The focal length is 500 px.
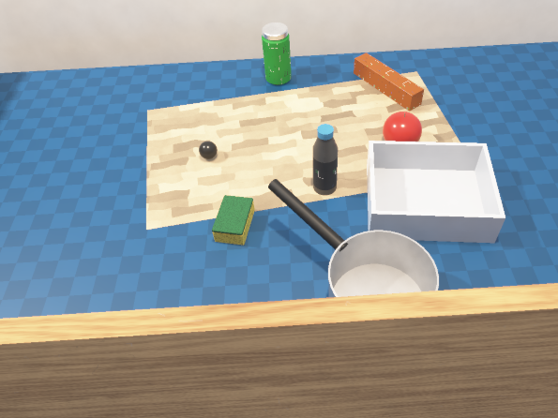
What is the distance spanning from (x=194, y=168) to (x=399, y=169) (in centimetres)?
43.6

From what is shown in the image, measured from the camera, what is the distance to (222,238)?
3.053 ft

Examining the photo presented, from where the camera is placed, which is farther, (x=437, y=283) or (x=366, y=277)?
(x=366, y=277)

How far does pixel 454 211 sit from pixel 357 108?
367mm

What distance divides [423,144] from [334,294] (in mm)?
402

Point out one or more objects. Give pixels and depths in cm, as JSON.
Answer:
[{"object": "sponge", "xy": [233, 219], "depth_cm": 93.1}, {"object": "box", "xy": [388, 82], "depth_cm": 117.1}, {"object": "ball", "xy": [207, 150], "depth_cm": 106.5}, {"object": "jar", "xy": [277, 53], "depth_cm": 118.3}]

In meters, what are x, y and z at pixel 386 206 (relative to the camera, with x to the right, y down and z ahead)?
(0.213, -0.005, 0.971)

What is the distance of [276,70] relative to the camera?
3.999ft

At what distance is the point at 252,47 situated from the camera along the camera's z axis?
144.8 centimetres

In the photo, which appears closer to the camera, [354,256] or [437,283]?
[437,283]

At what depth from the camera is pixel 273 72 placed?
1225 millimetres

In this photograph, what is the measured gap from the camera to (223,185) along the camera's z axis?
3.416 ft

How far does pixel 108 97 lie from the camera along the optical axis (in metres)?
1.266

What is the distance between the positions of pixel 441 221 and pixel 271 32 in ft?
1.983

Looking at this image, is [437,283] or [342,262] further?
[342,262]

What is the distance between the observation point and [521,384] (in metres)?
0.446

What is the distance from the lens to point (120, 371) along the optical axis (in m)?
0.392

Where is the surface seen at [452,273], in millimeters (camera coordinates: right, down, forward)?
(306, 113, 866)
